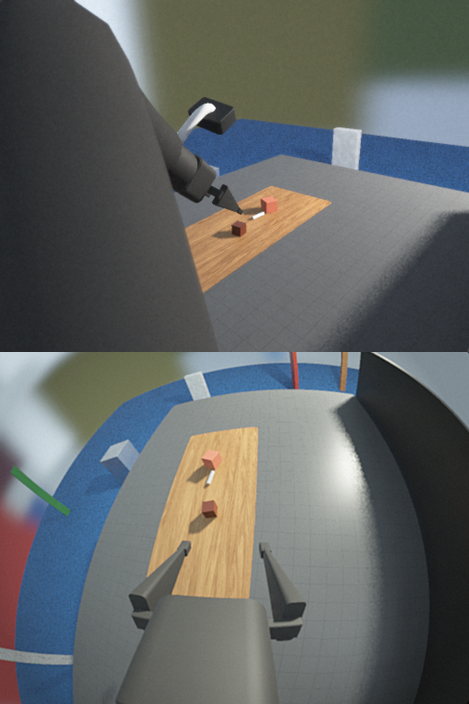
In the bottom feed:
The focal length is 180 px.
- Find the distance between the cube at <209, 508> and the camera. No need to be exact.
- 35 cm.
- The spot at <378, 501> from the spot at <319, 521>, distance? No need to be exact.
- 16 cm.
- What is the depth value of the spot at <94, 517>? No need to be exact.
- 175 cm.
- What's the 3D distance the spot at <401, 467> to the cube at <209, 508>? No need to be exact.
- 51 cm.
